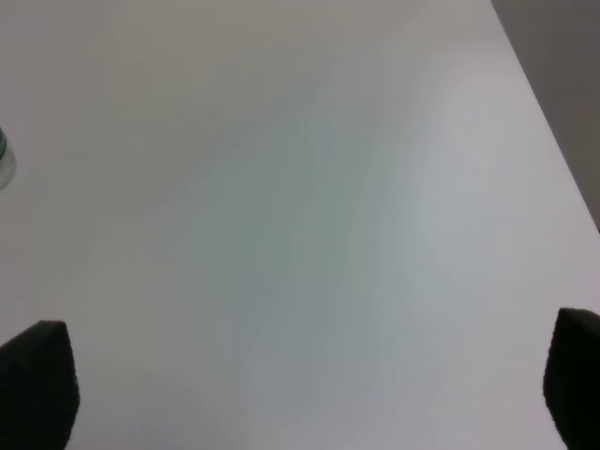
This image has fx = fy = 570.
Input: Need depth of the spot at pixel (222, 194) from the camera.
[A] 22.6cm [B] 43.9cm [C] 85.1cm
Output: B
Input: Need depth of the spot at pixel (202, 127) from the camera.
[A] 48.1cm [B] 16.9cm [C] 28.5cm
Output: A
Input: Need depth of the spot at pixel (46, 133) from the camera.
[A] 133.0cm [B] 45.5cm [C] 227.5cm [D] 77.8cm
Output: B
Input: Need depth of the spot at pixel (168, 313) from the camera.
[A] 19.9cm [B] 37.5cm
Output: B
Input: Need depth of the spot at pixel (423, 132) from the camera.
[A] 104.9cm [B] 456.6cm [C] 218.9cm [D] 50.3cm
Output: D
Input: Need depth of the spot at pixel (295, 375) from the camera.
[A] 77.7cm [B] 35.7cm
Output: B
